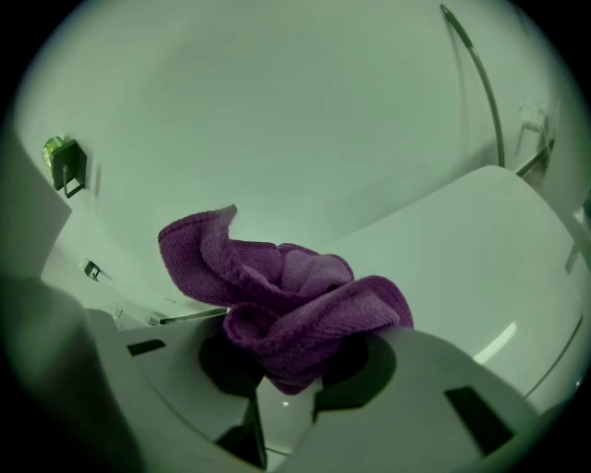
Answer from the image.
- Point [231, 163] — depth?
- Approximately 25.5 centimetres.
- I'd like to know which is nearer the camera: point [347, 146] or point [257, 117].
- Point [257, 117] is the nearer one.
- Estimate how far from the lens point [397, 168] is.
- 28.3 centimetres or so.
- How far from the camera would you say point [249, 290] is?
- Approximately 6.8 centimetres.
